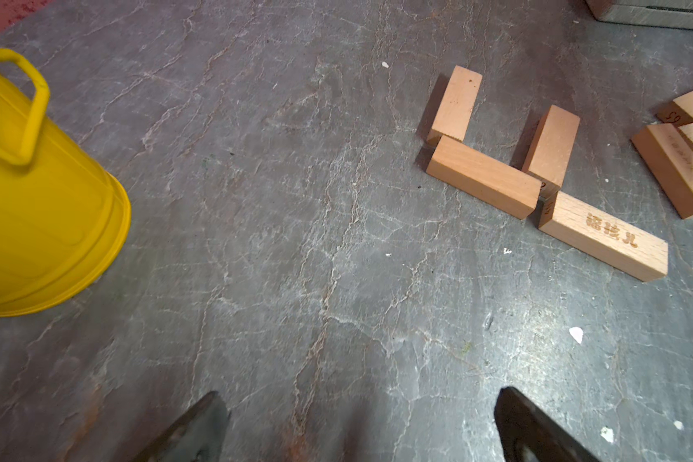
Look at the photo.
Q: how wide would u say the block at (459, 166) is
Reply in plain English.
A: Roughly 2.9 centimetres.
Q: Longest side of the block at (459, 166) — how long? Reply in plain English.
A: I'd guess 7.6 centimetres.
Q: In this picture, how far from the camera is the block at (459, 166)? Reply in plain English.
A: The block at (459, 166) sits about 19.5 centimetres away.
